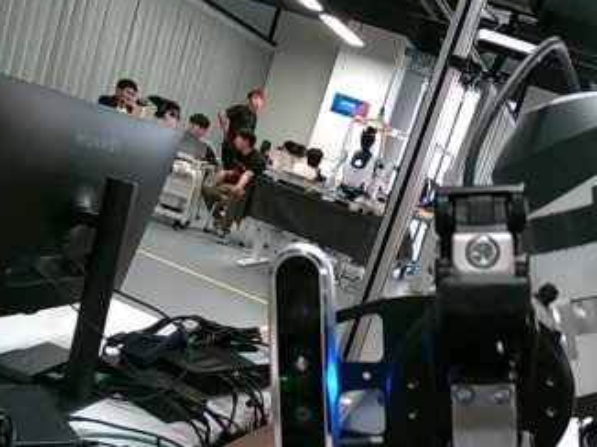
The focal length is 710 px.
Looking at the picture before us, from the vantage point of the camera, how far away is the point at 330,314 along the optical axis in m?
0.240

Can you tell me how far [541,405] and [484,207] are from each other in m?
0.086

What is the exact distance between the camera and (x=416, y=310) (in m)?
0.290

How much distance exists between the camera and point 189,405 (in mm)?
1089

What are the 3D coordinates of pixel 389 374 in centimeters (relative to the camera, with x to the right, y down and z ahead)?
(3.5, 5.8, 26.7)

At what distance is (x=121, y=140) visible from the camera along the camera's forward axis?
1.080 meters

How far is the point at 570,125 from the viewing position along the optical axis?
14.17 inches

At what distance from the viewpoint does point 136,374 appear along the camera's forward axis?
3.720 ft

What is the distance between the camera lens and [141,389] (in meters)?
1.098

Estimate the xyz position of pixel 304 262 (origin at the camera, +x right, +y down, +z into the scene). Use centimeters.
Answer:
(0.3, 1.3, 23.8)

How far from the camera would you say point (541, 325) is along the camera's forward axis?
9.57 inches

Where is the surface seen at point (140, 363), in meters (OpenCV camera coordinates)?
(-0.252, 0.227, 1.165)

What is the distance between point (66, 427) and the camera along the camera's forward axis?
3.013 ft

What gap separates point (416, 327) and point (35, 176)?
78.5 centimetres
